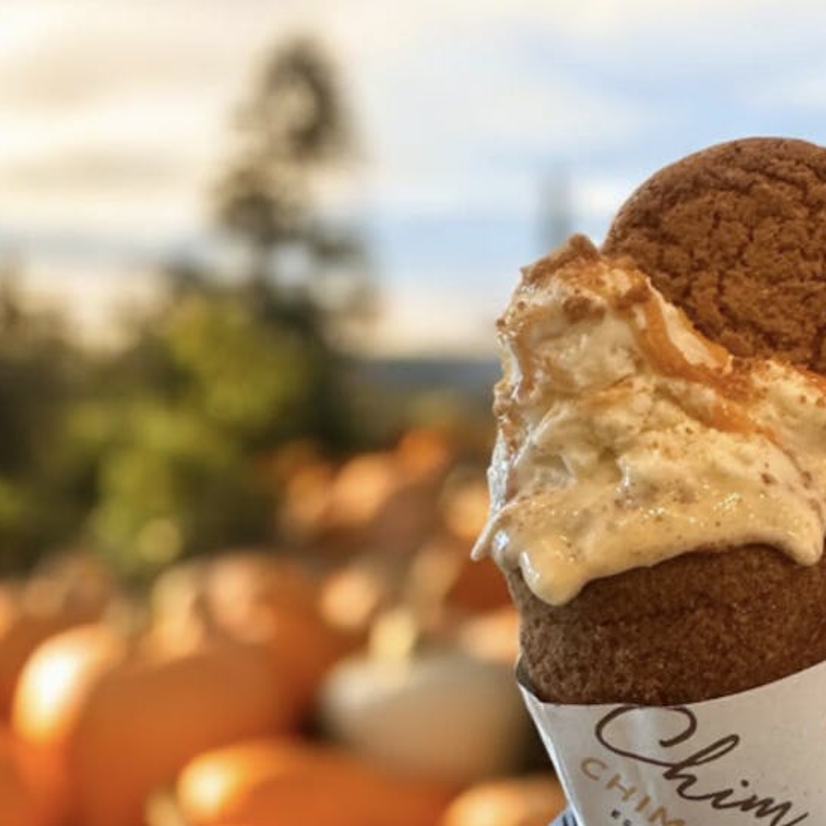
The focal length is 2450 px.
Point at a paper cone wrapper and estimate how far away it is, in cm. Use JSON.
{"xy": [733, 765], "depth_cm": 50.8}
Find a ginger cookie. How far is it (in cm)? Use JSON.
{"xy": [784, 259], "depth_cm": 50.8}
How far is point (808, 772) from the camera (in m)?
0.513
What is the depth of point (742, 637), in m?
0.503
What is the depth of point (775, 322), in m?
0.511
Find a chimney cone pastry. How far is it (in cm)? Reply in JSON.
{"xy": [702, 428], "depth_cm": 50.6}
